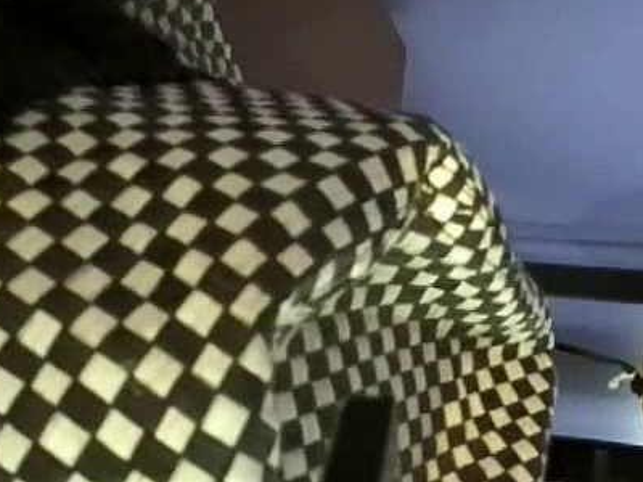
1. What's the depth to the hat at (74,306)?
7.8 in.
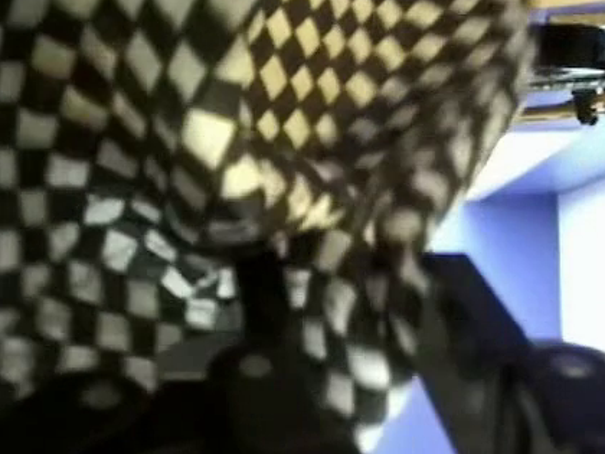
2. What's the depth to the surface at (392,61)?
8.2 in.
